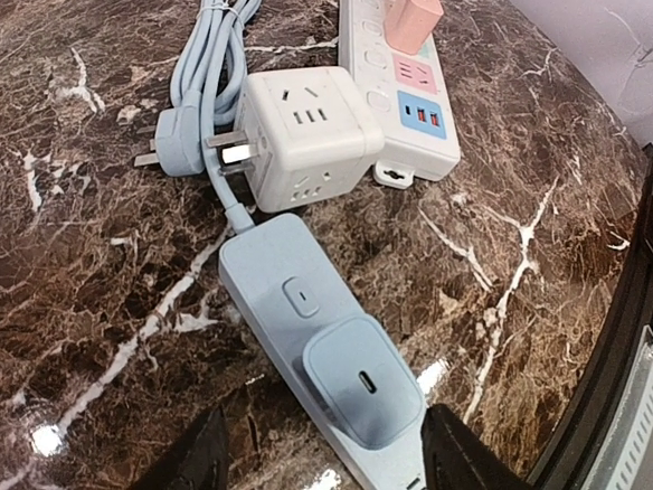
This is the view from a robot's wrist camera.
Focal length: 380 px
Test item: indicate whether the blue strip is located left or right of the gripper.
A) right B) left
B
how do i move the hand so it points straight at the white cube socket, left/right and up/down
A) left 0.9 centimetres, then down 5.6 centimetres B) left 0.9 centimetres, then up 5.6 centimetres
B
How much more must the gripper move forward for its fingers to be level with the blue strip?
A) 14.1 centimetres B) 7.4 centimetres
B
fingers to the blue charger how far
1.9 centimetres.
